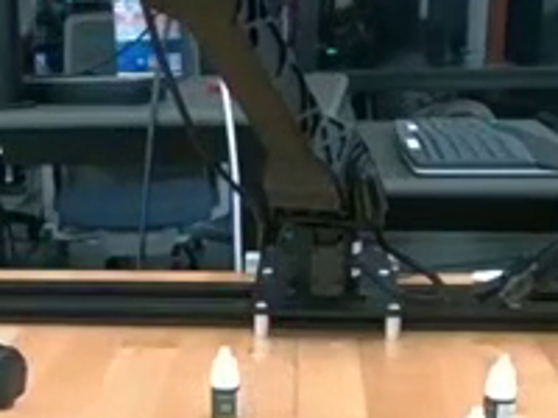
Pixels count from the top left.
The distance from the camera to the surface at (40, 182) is two hundred thirty-five centimetres.
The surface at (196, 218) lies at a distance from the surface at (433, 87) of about eighty-two centimetres.
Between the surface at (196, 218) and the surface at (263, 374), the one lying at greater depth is the surface at (196, 218).
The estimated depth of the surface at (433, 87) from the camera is two hundred sixty-nine centimetres.
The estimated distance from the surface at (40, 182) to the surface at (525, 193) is one hundred fifty-five centimetres.
